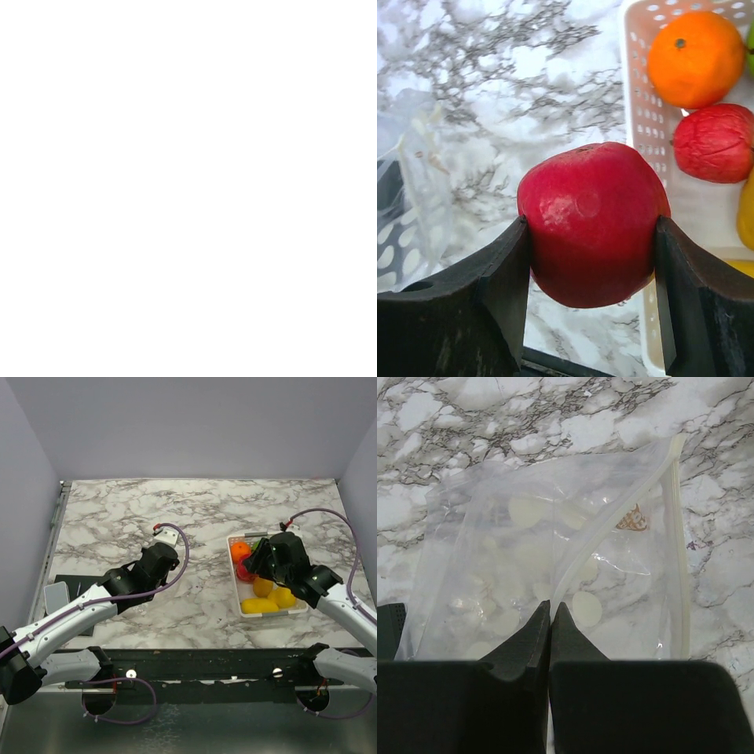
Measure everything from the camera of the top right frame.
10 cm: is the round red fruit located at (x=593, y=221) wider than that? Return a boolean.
false
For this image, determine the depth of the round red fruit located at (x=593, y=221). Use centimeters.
12.1 cm
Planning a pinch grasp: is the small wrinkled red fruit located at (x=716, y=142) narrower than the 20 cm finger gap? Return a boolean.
true
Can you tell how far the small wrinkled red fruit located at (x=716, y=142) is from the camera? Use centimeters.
23.5 cm
